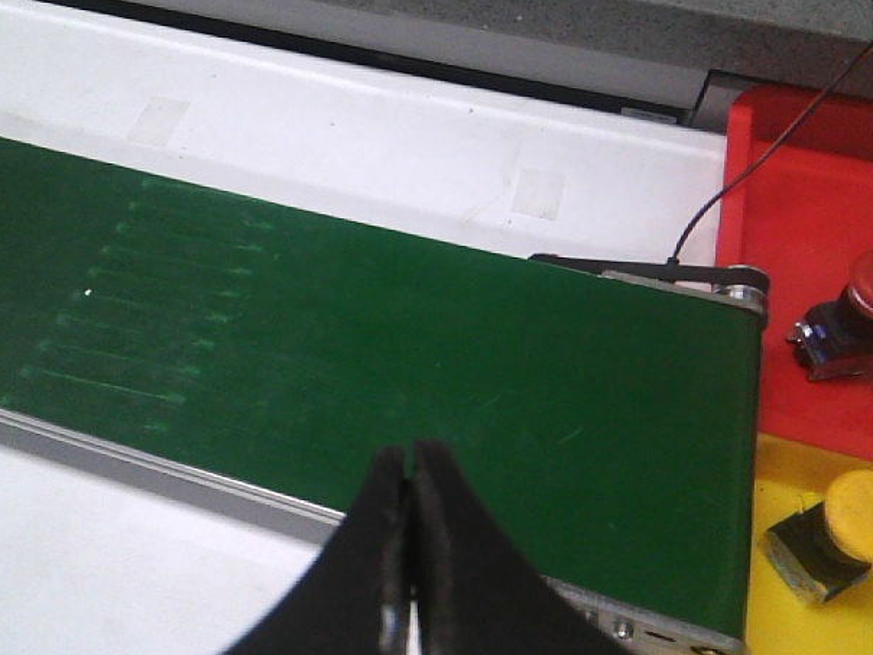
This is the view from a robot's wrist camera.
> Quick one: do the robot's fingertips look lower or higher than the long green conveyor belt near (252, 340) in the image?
Lower
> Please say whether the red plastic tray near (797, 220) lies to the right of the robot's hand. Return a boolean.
True
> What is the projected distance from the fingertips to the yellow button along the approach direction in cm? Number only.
13.6
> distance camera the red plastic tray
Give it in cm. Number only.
44.6
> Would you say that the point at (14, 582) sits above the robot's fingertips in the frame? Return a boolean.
False
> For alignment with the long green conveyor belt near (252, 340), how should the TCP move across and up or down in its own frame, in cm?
left: 7.5 / down: 6.2
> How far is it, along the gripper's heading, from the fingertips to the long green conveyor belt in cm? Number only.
21.2
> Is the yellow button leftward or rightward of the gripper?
right
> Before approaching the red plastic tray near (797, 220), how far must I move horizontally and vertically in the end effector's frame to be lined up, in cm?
right: 24.3 / down: 3.5
